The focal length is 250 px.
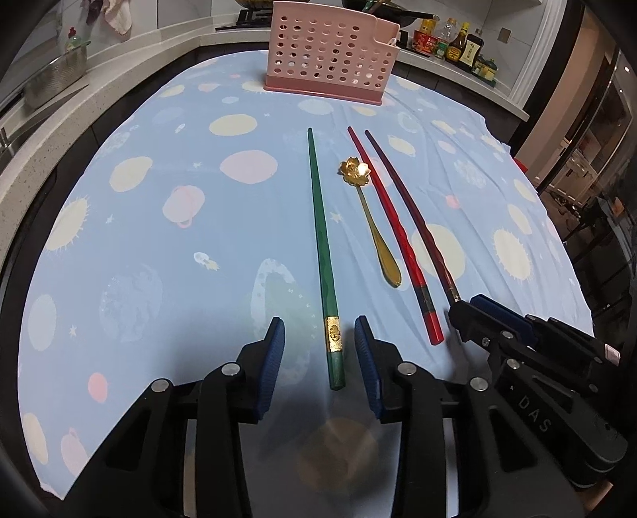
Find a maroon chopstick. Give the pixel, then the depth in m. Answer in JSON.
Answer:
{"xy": [421, 227], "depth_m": 0.187}

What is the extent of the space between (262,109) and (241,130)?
2.26 inches

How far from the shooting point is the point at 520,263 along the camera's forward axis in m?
0.193

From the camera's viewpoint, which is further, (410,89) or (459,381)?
(410,89)

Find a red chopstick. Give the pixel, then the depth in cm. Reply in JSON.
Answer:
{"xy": [397, 228], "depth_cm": 17.9}

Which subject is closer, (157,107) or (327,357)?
(327,357)

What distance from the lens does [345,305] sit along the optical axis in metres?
0.142

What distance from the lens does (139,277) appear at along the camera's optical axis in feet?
0.419

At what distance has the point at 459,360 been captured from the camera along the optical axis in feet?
0.434

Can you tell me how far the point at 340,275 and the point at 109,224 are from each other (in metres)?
0.186

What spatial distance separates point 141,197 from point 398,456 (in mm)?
256

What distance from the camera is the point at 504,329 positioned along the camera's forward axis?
0.101 metres

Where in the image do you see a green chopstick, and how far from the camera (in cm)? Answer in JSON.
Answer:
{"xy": [320, 234], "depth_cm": 16.5}

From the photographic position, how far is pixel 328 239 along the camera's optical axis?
0.165 meters

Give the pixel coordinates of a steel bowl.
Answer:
[55, 75]

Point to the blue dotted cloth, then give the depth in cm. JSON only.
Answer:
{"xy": [159, 223], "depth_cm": 15.0}

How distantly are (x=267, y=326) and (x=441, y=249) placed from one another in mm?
143

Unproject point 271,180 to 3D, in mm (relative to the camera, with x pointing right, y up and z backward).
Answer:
(-38, 63, -187)

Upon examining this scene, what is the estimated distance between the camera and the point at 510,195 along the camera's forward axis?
0.867 ft

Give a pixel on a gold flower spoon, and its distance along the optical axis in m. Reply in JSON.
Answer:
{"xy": [368, 215], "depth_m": 0.184}

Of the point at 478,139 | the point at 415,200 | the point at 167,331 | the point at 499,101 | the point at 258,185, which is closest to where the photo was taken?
the point at 167,331

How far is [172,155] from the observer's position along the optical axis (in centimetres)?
19.0

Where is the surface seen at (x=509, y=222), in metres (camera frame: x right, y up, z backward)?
(0.229, 0.044, -0.227)
